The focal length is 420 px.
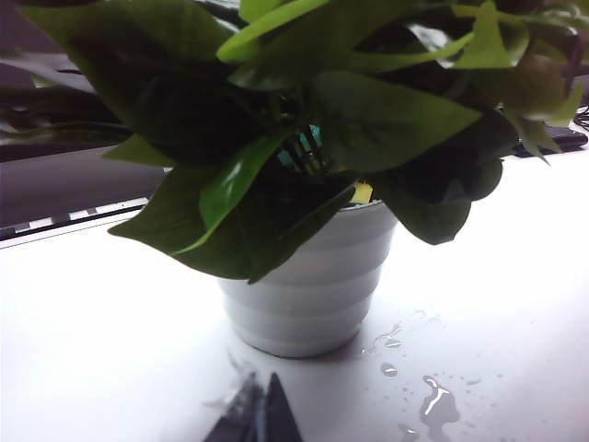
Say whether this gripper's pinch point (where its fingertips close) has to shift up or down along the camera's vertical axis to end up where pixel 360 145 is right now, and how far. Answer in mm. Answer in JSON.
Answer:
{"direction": "up", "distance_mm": 61}

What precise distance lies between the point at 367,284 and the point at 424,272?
152mm

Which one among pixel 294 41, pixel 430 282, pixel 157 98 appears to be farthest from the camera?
pixel 430 282

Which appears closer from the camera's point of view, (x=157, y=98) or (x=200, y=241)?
(x=200, y=241)

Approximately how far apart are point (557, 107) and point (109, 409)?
11.53 inches

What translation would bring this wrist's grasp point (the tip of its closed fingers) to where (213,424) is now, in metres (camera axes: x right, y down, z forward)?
(-0.046, 0.089, 0.169)

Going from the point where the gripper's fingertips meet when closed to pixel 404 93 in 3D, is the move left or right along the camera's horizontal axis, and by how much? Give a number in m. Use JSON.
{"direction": "right", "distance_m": 0.036}

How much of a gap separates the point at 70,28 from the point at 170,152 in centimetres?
5.0

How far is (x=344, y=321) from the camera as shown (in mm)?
300

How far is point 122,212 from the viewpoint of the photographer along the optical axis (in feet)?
1.693

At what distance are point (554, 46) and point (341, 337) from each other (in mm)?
232

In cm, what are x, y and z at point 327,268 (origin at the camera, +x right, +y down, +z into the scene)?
(1.5, 2.8, 25.6)

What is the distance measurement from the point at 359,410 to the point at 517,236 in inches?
12.68

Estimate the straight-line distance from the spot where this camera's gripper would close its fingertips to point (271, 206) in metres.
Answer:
0.076

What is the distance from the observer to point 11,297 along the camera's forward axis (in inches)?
14.50

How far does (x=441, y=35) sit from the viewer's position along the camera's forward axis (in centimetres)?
13.6

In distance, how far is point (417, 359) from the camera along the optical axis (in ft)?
1.032

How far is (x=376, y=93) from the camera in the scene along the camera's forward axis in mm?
115

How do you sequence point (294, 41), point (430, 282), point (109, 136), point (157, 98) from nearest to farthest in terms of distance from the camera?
point (294, 41) < point (157, 98) < point (109, 136) < point (430, 282)

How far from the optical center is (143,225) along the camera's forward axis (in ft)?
0.536

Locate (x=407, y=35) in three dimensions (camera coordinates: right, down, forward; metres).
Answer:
(0.032, -0.058, 0.130)

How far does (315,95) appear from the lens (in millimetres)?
127

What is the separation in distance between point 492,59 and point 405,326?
26.6cm

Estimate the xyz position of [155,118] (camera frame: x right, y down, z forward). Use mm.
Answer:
(-52, -37, 149)

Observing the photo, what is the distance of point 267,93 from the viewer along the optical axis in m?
0.158

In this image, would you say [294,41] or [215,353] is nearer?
[294,41]
